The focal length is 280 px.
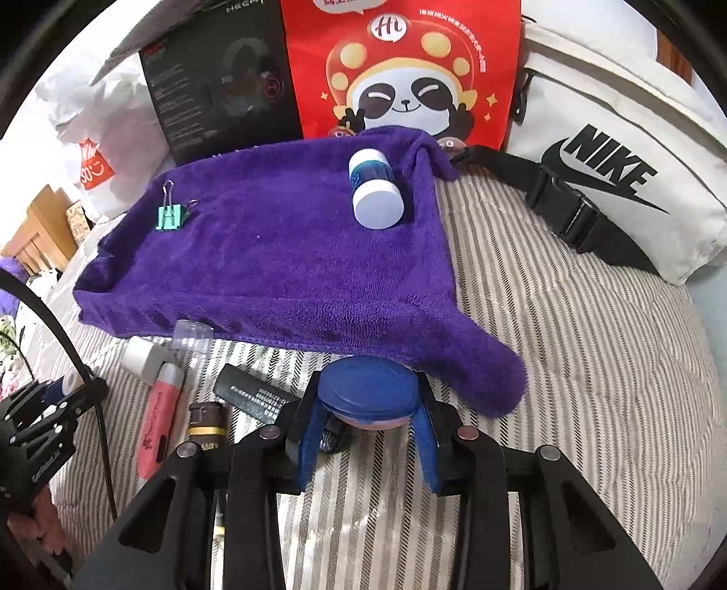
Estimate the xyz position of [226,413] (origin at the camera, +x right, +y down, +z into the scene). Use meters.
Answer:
(-0.081, 0.059, 0.135)

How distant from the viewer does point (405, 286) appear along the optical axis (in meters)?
0.165

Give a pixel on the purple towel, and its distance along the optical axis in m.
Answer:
[282, 253], 0.196 m

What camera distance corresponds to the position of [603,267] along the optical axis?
0.594 feet

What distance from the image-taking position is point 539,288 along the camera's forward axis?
0.172 metres

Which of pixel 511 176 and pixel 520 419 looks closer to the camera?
pixel 520 419

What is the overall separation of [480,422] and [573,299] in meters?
0.119

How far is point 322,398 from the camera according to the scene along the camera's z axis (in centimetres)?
9.5

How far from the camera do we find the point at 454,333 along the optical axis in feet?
0.386

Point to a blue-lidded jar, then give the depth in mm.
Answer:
(367, 394), 91 mm

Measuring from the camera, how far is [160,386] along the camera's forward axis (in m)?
0.132

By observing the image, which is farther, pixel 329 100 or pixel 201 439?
pixel 329 100

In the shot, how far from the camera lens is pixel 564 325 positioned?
0.153m

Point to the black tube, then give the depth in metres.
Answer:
(255, 396), 0.131 metres

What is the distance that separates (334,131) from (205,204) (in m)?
0.161

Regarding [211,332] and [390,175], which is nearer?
[211,332]

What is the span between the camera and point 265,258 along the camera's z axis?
0.195 metres

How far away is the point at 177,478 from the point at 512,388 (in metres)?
0.136

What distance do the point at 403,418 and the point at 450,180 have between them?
0.781ft

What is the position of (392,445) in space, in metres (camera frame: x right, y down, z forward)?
(0.011, 0.066, 0.124)
